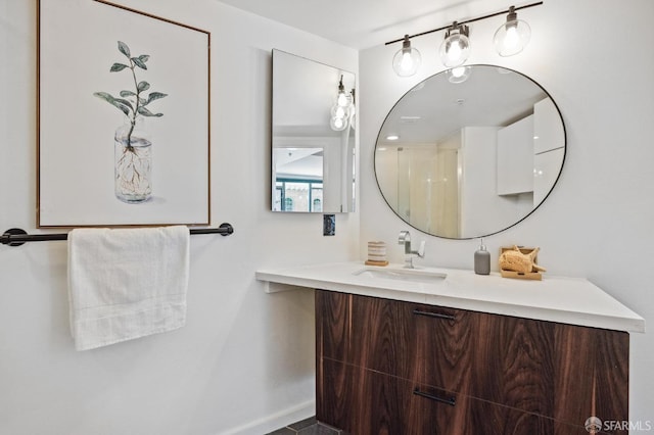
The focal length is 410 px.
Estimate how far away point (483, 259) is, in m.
1.96
